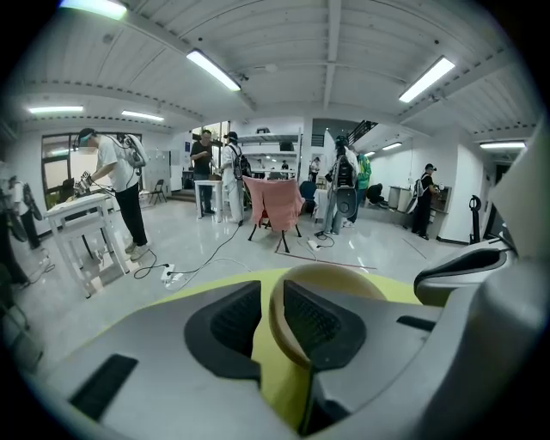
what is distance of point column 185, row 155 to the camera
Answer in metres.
Approx. 4.658 metres.

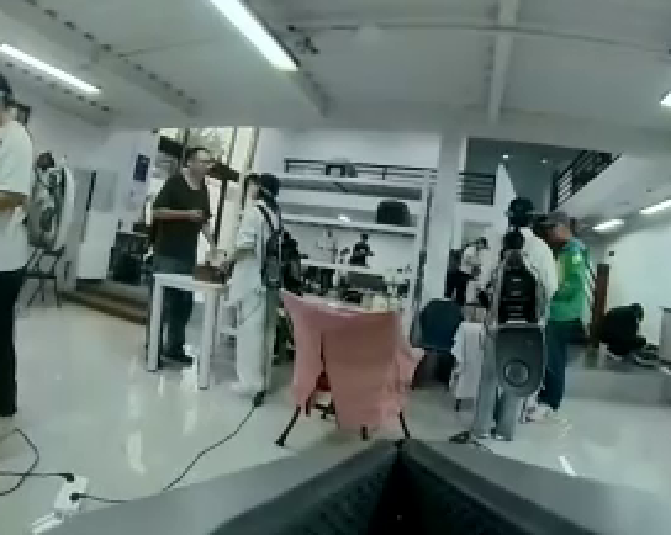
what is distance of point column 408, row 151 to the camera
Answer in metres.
Approx. 5.261 metres.

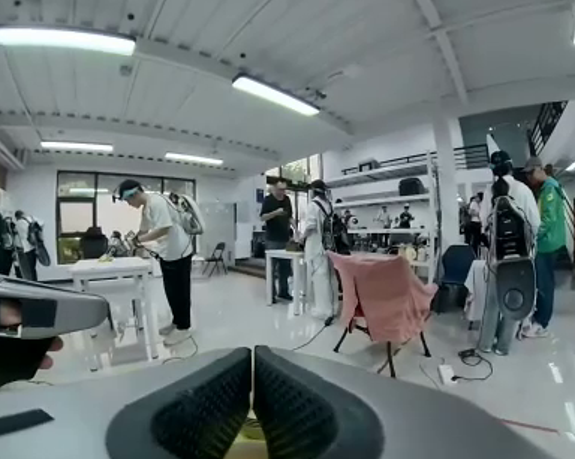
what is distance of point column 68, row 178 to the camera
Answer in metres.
Approx. 3.521 metres.

